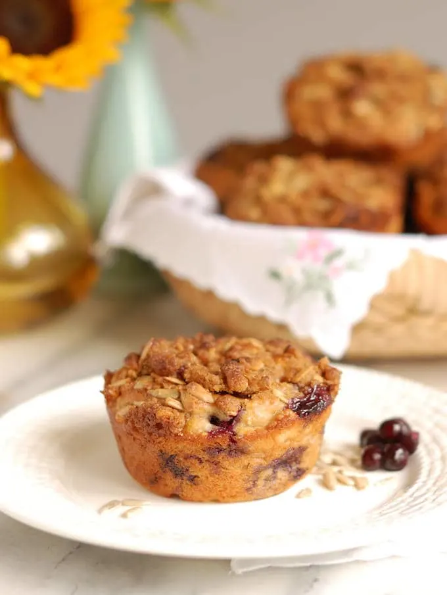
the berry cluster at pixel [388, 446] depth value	43.1 centimeters
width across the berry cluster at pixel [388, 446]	2.0 centimeters
